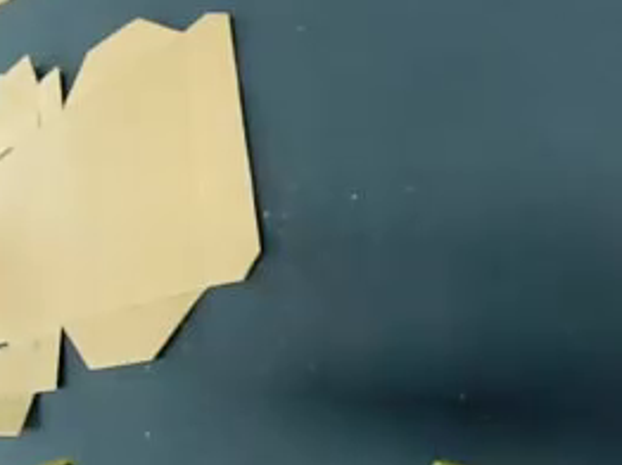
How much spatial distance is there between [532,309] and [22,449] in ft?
1.28

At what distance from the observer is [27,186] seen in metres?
0.39

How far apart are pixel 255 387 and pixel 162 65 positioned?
23.7 cm

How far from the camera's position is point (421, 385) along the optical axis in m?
0.22

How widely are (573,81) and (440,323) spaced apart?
13.8 cm

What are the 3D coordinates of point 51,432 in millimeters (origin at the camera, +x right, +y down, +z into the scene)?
(-197, 152, 320)

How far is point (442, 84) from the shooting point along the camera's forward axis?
0.25 meters

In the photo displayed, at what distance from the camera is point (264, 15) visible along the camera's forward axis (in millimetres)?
310

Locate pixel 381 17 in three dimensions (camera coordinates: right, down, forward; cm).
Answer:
(4.3, -12.6, 27.1)

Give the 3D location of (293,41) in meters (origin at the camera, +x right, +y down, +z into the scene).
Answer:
(-0.009, -0.119, 0.294)

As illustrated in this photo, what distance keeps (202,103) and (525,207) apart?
20.8 centimetres

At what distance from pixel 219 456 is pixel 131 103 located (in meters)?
0.26

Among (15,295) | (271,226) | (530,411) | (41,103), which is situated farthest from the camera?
(41,103)

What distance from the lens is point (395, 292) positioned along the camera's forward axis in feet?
0.77

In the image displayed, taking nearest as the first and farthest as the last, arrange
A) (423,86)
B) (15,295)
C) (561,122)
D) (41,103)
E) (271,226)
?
(561,122)
(423,86)
(271,226)
(15,295)
(41,103)

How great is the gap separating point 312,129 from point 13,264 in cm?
29.5

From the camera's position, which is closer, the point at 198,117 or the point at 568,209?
the point at 568,209

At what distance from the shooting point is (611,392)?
0.18m

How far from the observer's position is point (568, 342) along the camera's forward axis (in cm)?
19.5

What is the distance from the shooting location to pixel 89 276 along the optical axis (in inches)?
12.97

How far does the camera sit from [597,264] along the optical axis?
7.72 inches

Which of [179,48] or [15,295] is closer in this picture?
[179,48]
